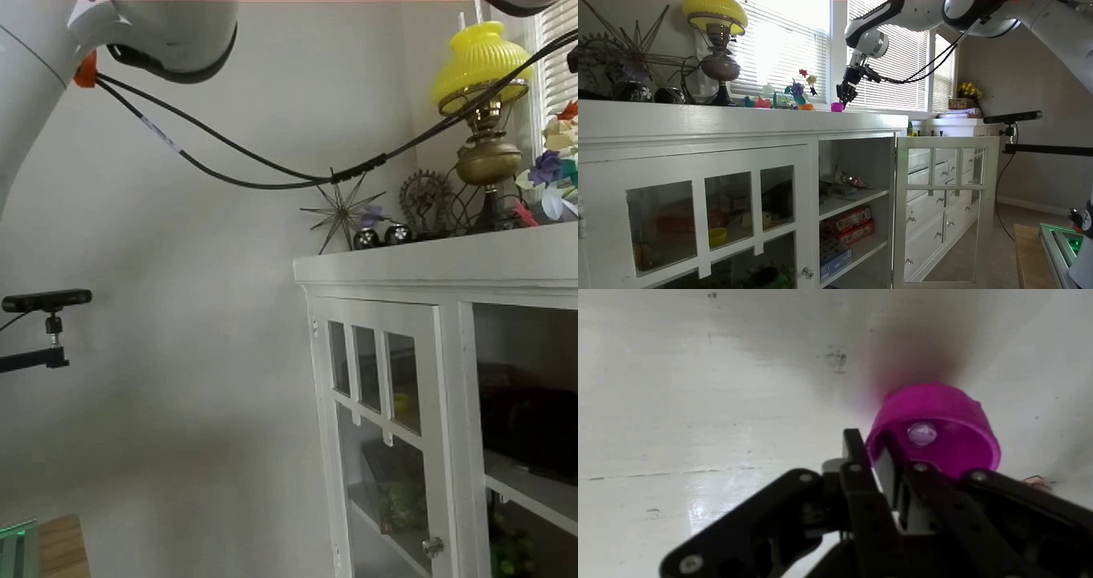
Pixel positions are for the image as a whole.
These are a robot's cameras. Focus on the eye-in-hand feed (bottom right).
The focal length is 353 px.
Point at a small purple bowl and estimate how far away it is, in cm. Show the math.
Pixel: (931, 404)
Edge pixels: (874, 419), (995, 438)
Span in the image = √((995 − 874)² + (438 − 419)²) = 122 px
True span ≈ 5.2 cm
Depth = focal length × true span / span in the image = 353 × 5.2 / 122 = 15.0 cm
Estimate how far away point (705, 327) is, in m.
0.148
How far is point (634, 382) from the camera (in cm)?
15.8
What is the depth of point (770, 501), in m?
0.107
